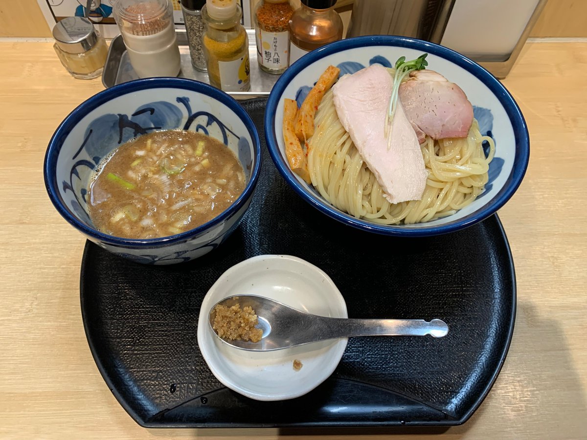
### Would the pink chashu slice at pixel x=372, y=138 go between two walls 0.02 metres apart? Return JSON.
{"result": false}

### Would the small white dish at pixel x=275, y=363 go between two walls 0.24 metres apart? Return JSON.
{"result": true}

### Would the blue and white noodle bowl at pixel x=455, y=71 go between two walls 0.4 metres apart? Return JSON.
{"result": true}

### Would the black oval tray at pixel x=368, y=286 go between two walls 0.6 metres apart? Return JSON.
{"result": true}

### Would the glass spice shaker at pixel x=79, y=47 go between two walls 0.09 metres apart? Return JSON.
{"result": true}

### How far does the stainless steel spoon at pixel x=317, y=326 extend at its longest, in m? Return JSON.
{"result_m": 0.176}

